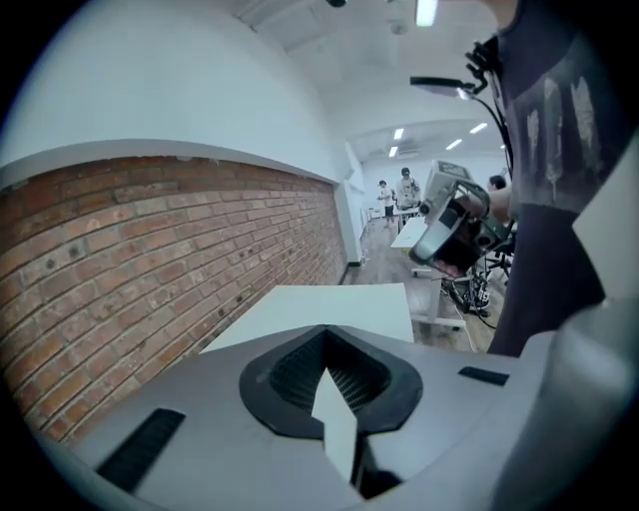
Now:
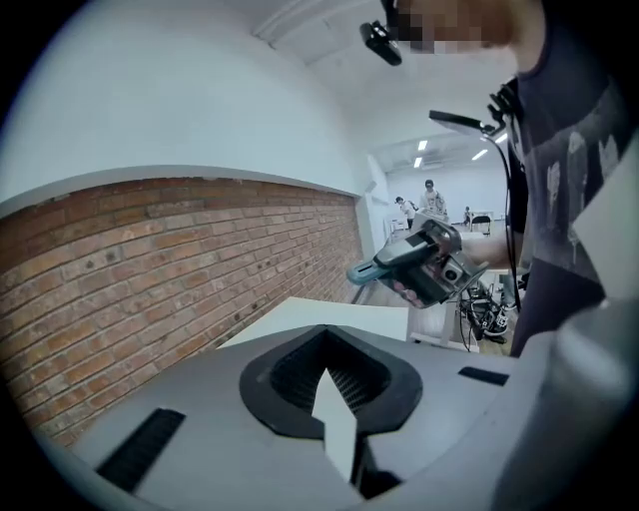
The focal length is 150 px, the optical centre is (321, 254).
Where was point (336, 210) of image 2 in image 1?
[316, 196]
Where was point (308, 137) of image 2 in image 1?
[287, 119]
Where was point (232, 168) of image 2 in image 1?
[209, 144]
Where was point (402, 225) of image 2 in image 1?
[379, 213]
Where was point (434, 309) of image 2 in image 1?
[417, 289]
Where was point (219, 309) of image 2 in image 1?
[200, 305]
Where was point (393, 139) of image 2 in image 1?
[371, 126]
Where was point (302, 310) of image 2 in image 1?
[292, 297]
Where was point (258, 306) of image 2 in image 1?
[243, 299]
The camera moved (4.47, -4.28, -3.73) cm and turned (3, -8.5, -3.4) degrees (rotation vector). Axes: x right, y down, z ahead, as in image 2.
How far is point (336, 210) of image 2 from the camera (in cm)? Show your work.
Match in image 1: (316, 196)
Lens distortion: small
Without the rotation = (316, 196) rotated by (-3, 8.5, 3.4) degrees = (341, 205)
Shift in x = 341 - 336 = 5 px, too small to triangulate
Depth by eye ≈ 153.4 cm
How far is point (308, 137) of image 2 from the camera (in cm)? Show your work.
Match in image 1: (287, 119)
Lens distortion: too large to triangulate
Depth by eye ≈ 92.6 cm
